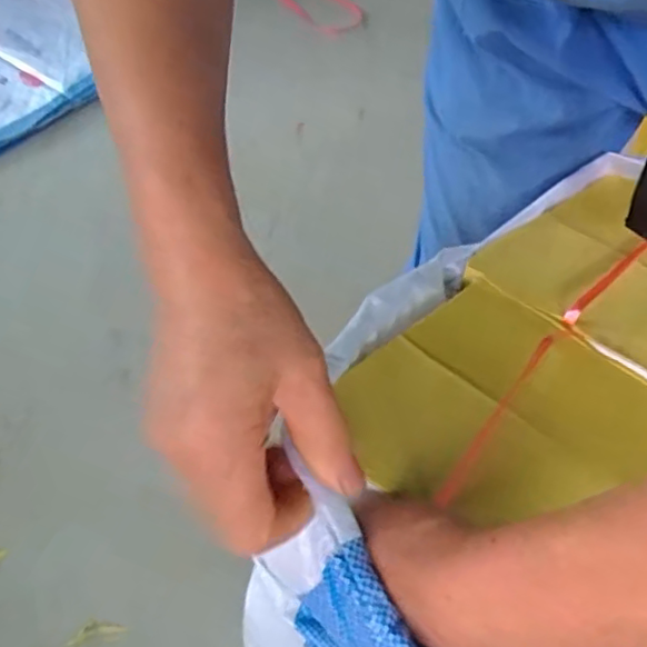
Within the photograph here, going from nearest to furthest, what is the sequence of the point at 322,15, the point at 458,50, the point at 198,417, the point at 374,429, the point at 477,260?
the point at 198,417 < the point at 374,429 < the point at 477,260 < the point at 458,50 < the point at 322,15

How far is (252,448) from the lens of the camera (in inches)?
10.16

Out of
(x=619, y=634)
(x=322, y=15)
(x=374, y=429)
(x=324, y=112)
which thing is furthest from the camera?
(x=324, y=112)

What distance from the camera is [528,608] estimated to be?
0.236 meters

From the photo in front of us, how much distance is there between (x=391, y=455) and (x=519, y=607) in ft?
0.326

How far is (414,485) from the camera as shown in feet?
1.039

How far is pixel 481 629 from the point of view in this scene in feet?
0.822

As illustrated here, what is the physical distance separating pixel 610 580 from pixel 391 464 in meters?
0.119

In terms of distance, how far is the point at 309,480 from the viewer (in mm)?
297

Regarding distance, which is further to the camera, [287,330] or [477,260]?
[477,260]

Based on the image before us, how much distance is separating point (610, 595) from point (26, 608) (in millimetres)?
859

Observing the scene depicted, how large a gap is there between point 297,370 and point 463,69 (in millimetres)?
336

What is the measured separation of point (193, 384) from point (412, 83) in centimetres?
207.0

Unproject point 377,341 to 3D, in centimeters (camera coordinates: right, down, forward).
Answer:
(3.2, 1.1, 39.8)

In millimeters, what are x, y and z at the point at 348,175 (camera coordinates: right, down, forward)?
(80, -462, 2110)

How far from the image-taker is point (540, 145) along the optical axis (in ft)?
1.614

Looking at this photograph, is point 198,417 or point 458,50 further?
point 458,50

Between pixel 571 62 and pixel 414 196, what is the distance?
175.7 centimetres

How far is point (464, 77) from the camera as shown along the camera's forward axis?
0.506 m

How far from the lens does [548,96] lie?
0.479 m

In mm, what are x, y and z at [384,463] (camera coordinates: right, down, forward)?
(29, 66, 318)

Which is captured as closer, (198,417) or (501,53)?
(198,417)

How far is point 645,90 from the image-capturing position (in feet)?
1.514
